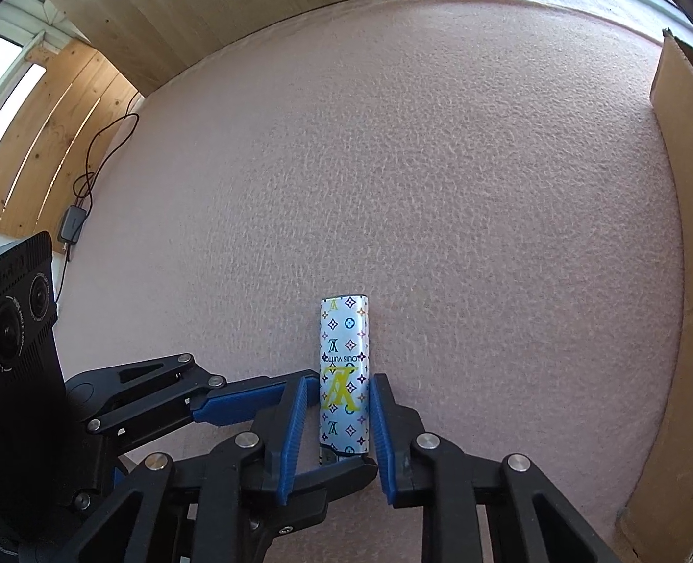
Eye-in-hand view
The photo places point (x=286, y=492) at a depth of six centimetres.
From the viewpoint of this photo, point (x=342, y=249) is fifteen centimetres away.
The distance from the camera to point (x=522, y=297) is eleven centimetres.
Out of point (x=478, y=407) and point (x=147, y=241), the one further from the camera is point (x=147, y=241).
